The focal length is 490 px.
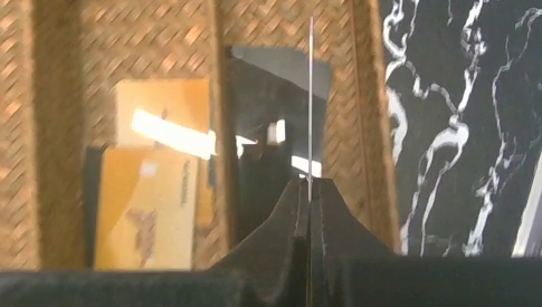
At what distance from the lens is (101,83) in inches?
11.37

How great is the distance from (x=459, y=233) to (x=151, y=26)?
22.6 cm

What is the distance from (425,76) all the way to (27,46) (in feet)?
0.715

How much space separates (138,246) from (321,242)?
0.214 m

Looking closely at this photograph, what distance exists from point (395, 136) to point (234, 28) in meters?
0.118

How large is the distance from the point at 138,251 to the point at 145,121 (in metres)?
0.074

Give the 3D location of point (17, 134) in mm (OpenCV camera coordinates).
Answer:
(-143, -11, 289)

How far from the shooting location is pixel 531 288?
3.1cm

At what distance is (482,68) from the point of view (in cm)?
29.5

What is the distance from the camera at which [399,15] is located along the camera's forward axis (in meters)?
0.295

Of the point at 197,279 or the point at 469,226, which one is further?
the point at 469,226

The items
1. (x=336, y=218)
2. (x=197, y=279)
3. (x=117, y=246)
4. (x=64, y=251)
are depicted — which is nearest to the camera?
(x=197, y=279)

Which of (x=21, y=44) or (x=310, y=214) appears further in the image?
(x=21, y=44)

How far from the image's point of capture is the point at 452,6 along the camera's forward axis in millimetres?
296

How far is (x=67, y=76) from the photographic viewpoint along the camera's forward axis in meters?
0.270

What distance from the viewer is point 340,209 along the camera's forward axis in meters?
0.112

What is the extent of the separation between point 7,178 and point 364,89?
0.686 feet

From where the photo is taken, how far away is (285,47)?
28.9 centimetres

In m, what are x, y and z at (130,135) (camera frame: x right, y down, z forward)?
(-0.080, -0.011, 0.286)

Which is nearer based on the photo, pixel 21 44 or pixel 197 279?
pixel 197 279

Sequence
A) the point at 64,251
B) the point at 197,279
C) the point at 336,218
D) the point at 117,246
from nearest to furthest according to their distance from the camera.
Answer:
the point at 197,279, the point at 336,218, the point at 64,251, the point at 117,246

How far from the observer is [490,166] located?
295 mm

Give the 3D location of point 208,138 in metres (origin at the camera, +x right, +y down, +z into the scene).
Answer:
(-0.036, -0.009, 0.288)
